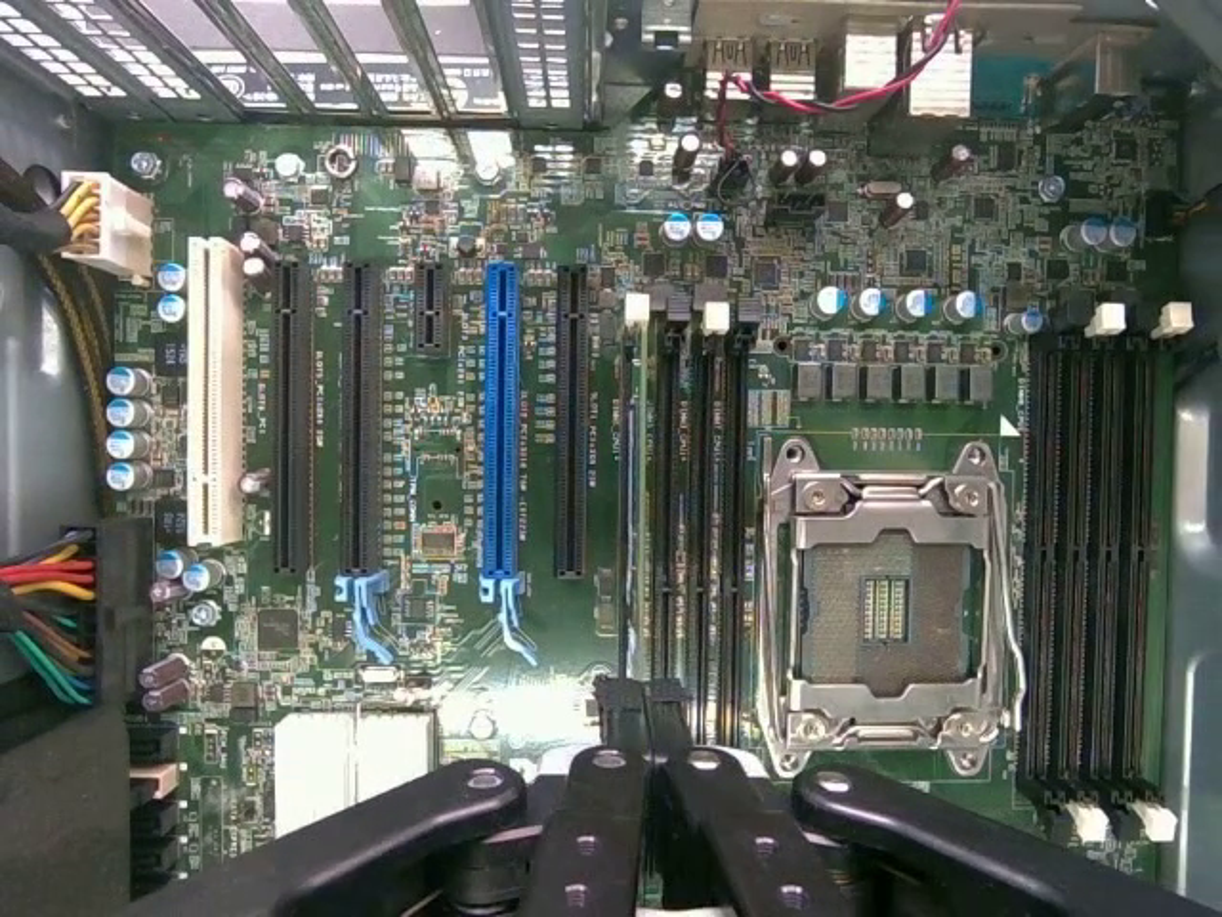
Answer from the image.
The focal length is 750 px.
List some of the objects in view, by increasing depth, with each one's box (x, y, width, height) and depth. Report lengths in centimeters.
1. multicolored cable bundle: [0, 533, 95, 172], 18.6 cm
2. white power connector: [61, 170, 92, 115], 20.4 cm
3. white PCI slot: [187, 237, 55, 309], 20.7 cm
4. black RAM slot: [412, 262, 39, 95], 21.4 cm
5. black PCIe slot: [269, 260, 46, 313], 21.5 cm
6. blue PCIe slot: [479, 262, 56, 403], 21.5 cm
7. black PCIe slot: [340, 264, 42, 307], 21.6 cm
8. black PCIe slot: [554, 266, 36, 313], 21.7 cm
9. green motherboard: [115, 113, 1061, 760], 22.4 cm
10. black PCIe slot: [617, 338, 25, 340], 22.4 cm
11. black PCIe slot: [649, 323, 35, 355], 22.4 cm
12. black PCIe slot: [684, 332, 36, 413], 22.6 cm
13. black PCIe slot: [716, 327, 36, 418], 22.6 cm
14. black PCIe slot: [1054, 353, 40, 428], 22.6 cm
15. silver CPU socket: [756, 437, 269, 341], 22.7 cm
16. black PCIe slot: [1113, 350, 44, 433], 22.8 cm

